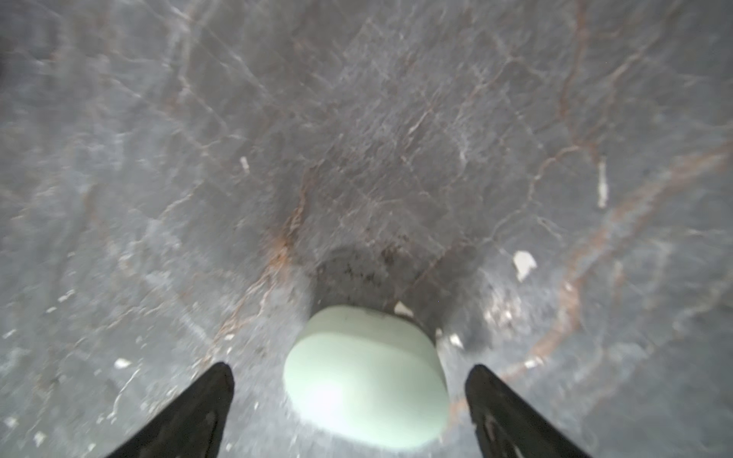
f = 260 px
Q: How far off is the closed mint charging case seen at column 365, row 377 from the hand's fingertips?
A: The closed mint charging case seen at column 365, row 377 is 10 millimeters away.
